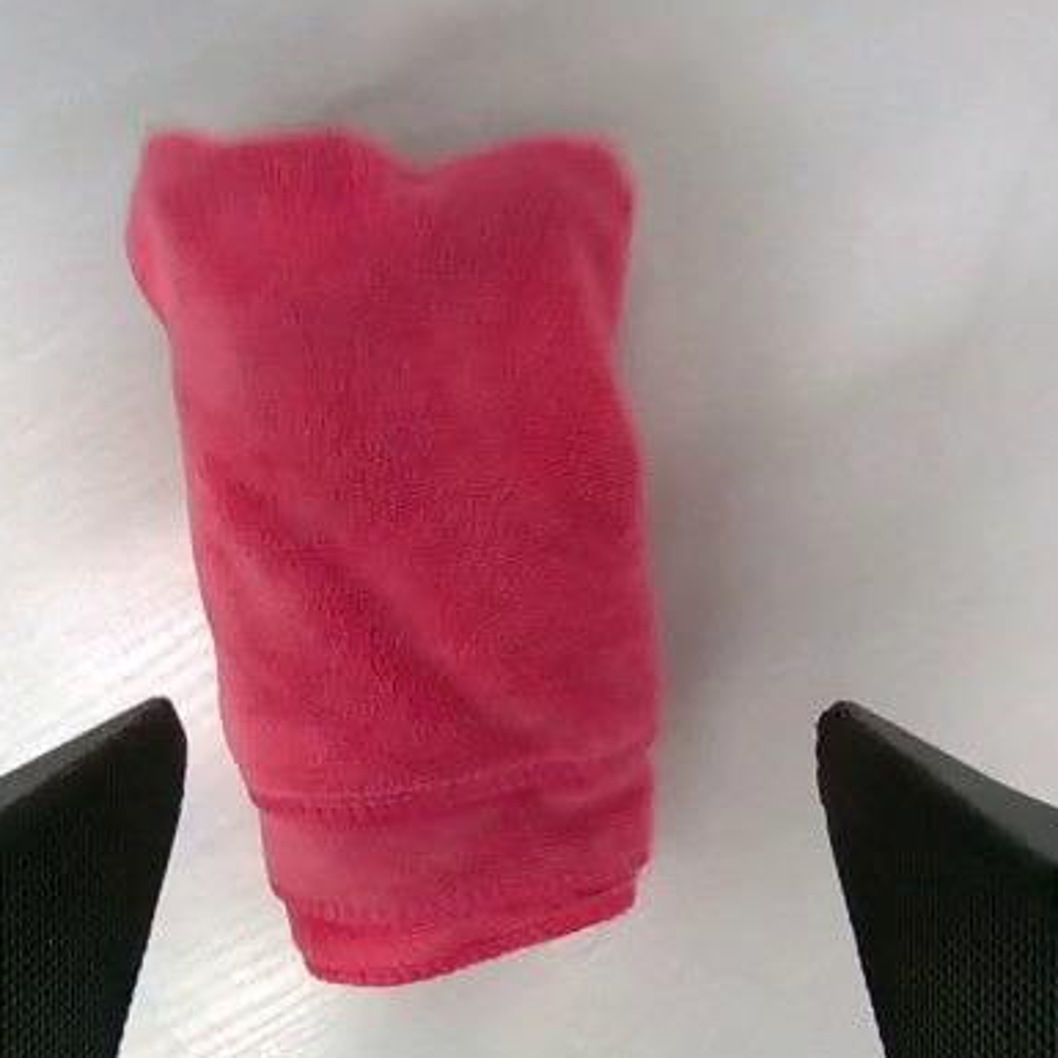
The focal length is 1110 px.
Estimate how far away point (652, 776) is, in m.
0.261
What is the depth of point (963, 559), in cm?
28.1
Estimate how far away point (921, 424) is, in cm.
28.2
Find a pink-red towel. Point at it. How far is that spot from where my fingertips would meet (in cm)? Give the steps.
Where the fingertips would meet: pixel (498, 705), depth ≈ 14.9 cm
Pink-red towel: pixel (410, 457), depth ≈ 22.5 cm
Ahead = object depth − fingertip depth = 22.5 − 14.9 = 7.6 cm
Right of the fingertips ≈ -1.8 cm
Down from the fingertips ≈ -4.2 cm
Total distance = √(ahead² + right² + down²) = √(7.6² + (-1.8)² + (-4.2)²) = 8.9 cm
